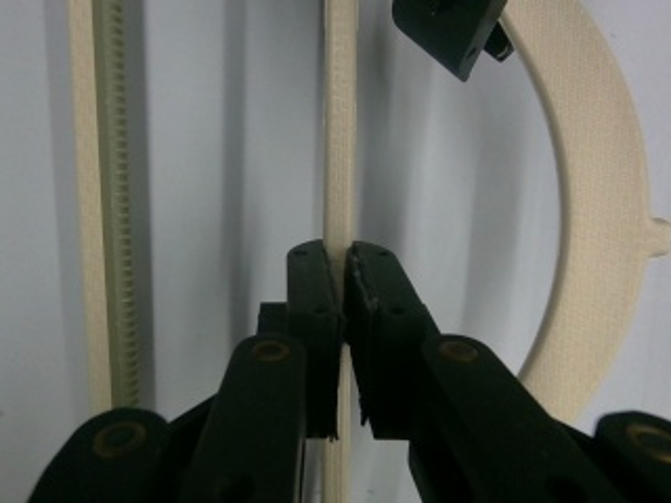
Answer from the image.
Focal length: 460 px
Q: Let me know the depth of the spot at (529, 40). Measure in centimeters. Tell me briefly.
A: 8.3 cm from the camera.
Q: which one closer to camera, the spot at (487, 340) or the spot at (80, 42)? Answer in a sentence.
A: The nearer one is the spot at (80, 42).
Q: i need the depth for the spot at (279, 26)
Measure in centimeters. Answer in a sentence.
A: It's roughly 12.7 cm from the lens.
